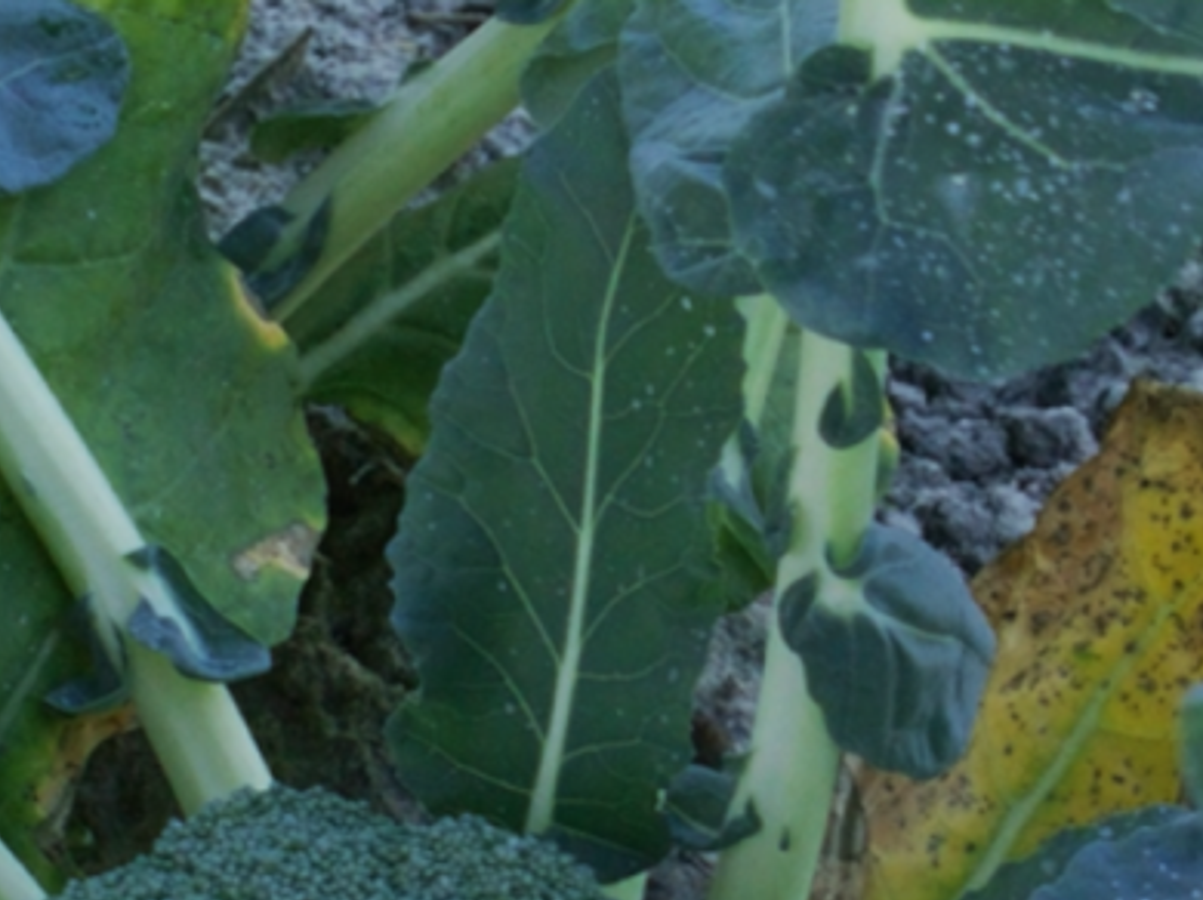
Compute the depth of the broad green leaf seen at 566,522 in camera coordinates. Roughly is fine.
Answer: 49 cm
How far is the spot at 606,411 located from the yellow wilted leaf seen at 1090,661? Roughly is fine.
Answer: 10 cm
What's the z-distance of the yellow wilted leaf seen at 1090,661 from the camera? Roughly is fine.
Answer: 54 cm
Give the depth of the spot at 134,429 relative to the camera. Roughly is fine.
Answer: 53 cm
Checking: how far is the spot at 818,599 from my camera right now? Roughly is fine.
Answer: 48 cm
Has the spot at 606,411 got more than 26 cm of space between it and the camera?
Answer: yep
